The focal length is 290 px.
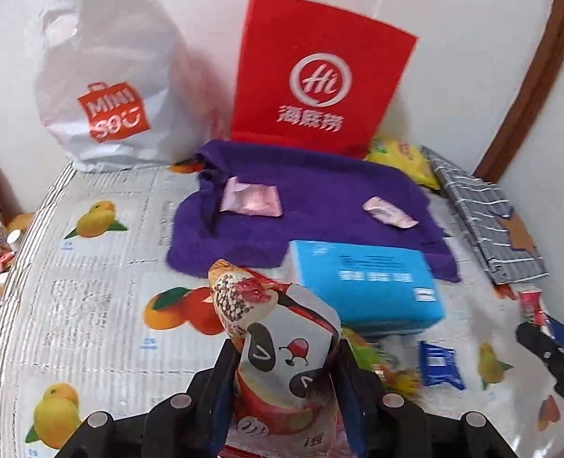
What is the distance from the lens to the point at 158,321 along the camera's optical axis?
0.785ft

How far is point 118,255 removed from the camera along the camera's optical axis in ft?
0.92

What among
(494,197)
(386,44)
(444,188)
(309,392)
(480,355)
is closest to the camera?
(309,392)

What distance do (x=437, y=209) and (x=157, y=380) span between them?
1.716 feet

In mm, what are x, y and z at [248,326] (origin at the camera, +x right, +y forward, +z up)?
(-11, 89, -32)

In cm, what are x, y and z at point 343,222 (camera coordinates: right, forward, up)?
(8.4, 38.5, 1.0)

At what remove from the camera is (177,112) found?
13.52 inches

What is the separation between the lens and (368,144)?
0.45m

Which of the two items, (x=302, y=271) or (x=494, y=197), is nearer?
(x=302, y=271)

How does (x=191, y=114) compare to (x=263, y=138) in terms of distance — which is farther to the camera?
(x=263, y=138)

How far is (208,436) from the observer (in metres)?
0.06

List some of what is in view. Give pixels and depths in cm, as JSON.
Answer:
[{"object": "red paper bag", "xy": [313, 78], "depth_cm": 36.2}, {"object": "panda-print snack packet", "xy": [281, 347], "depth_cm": 8.6}, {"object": "purple towel", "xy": [318, 184], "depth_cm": 43.6}, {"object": "counter", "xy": [73, 306], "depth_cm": 22.5}]

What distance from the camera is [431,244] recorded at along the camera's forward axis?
1.209 ft

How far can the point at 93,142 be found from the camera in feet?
1.08

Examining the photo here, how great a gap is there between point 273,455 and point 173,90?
377 mm

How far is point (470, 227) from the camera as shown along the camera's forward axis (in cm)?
43.2

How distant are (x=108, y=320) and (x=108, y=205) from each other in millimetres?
170

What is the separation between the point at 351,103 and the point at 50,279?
460 millimetres
